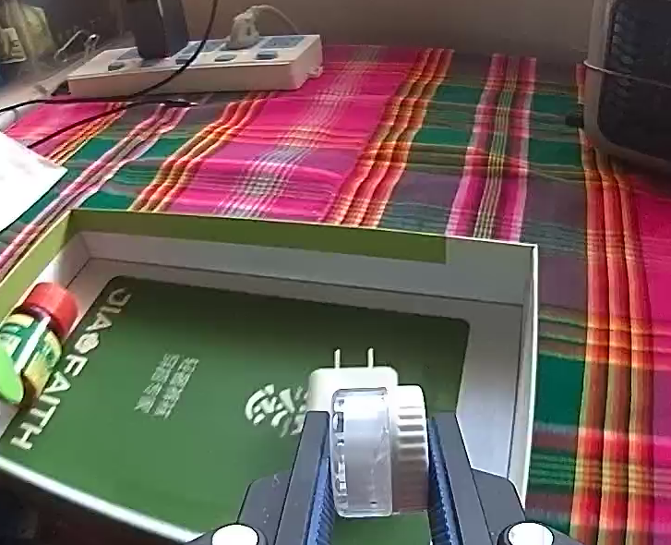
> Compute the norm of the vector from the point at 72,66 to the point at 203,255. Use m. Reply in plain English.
0.488 m or so.
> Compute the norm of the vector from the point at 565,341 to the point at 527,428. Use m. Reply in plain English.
0.080 m or so.
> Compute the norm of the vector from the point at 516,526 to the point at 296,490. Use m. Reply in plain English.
0.037 m or so.
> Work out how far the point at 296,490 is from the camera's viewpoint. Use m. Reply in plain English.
About 0.091 m.
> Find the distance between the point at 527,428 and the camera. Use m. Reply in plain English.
The depth is 0.163 m.
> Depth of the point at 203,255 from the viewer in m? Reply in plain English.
It's 0.279 m away.
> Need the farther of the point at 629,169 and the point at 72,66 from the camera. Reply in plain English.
The point at 72,66 is the more distant one.
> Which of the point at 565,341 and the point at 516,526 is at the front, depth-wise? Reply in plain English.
The point at 516,526 is nearer the lens.
